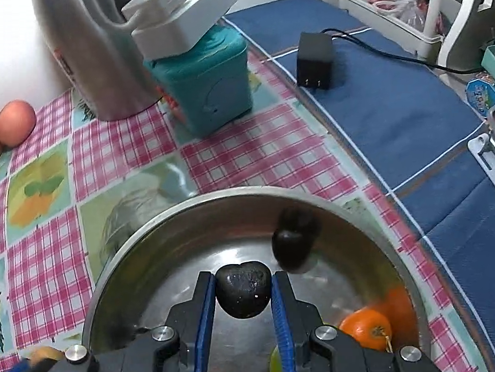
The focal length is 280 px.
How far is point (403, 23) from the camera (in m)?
0.330
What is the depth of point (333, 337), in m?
0.074
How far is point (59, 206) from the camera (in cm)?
26.6
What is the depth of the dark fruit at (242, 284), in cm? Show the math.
Real span: about 2.5 cm
Opposite edges: (242, 262), (244, 319)
Apparent span = sqrt((244 - 242)^2 + (319 - 262)^2) = 57 px
Distance from the camera = focal length * real span / apparent span = 280 * 2.5 / 57 = 12.3 cm
